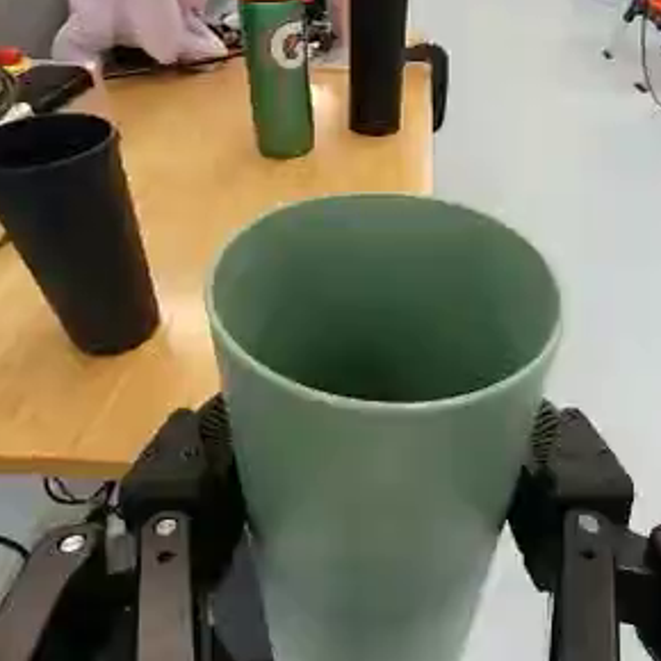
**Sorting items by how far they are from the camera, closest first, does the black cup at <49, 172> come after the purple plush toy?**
No.

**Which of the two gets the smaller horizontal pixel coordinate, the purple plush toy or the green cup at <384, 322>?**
The purple plush toy.

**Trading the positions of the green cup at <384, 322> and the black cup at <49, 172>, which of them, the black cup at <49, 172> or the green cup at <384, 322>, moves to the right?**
The black cup.

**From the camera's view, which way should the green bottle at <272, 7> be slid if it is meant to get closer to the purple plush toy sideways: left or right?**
Left.

